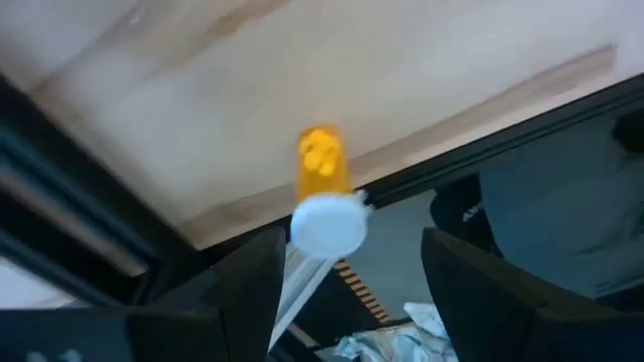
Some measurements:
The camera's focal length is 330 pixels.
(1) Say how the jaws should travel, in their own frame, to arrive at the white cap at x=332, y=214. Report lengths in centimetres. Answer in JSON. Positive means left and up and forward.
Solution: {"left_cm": 0.7, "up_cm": 0.2, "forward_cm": 1.6}
